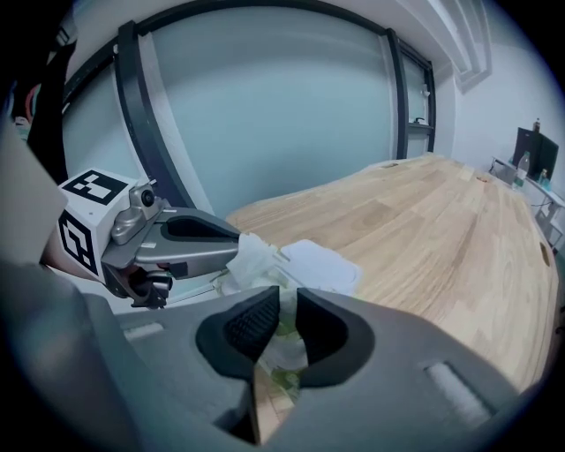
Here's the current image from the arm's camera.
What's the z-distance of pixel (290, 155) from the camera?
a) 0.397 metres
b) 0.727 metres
b) 0.727 metres
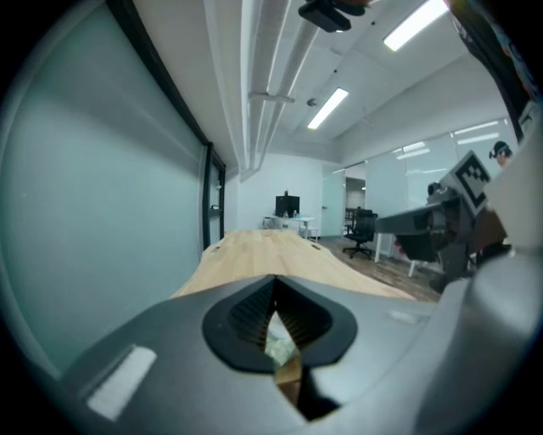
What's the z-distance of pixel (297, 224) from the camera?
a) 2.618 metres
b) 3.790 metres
b) 3.790 metres
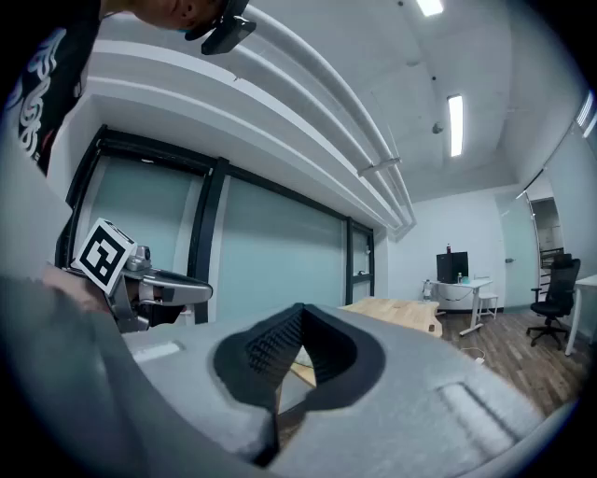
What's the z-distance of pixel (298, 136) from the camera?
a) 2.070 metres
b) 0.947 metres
b) 0.947 metres
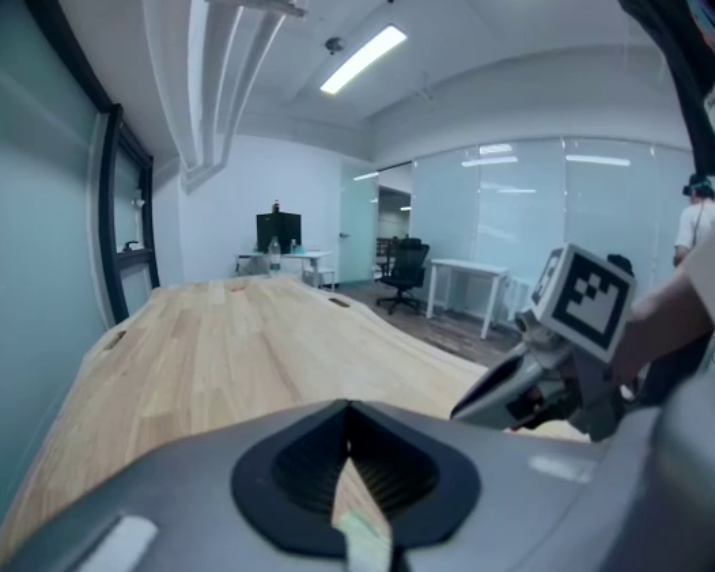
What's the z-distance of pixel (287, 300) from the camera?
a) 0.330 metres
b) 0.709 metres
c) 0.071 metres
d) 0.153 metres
b) 0.709 metres
